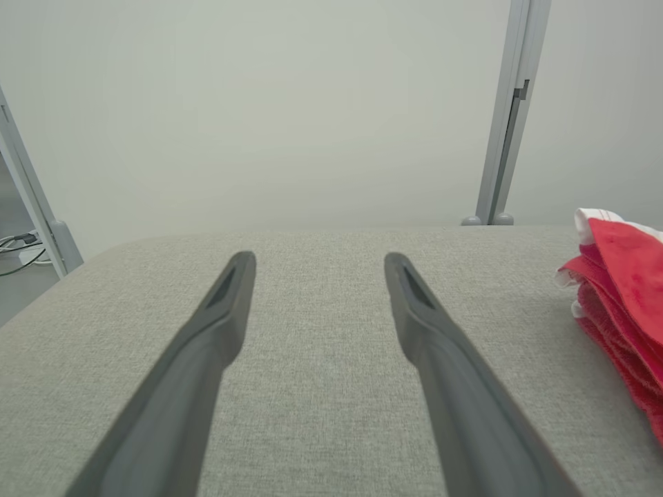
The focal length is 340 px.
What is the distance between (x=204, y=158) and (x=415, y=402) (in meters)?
0.636

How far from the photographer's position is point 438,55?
56.0 cm

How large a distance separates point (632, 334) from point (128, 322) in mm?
352

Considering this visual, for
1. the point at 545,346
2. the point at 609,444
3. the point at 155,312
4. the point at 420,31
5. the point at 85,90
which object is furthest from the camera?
the point at 85,90

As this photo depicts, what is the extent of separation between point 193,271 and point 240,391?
0.564 ft

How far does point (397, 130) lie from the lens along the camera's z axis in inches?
24.74

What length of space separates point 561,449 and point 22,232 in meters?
1.677

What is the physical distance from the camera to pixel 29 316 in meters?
0.322

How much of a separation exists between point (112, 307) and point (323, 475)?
0.248m

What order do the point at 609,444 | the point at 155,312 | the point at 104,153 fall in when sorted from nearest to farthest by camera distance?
the point at 609,444, the point at 155,312, the point at 104,153

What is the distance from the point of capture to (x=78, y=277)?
38.3 centimetres

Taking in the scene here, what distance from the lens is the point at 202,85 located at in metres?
0.613

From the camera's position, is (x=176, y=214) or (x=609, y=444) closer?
(x=609, y=444)

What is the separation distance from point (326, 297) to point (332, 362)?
0.072 metres

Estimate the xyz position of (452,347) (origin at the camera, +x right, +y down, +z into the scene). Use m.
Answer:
(0.025, 0.021, 0.072)

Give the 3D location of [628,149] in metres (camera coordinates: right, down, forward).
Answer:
(0.568, -0.189, 0.624)

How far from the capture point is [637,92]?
0.572m

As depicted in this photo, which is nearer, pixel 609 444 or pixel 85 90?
pixel 609 444

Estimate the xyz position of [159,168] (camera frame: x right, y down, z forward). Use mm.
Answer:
(-364, -170, 706)

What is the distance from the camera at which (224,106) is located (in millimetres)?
631

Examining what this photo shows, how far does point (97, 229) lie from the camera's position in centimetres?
80.0

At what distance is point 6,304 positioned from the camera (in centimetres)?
91.5

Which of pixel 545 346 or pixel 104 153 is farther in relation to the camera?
pixel 104 153
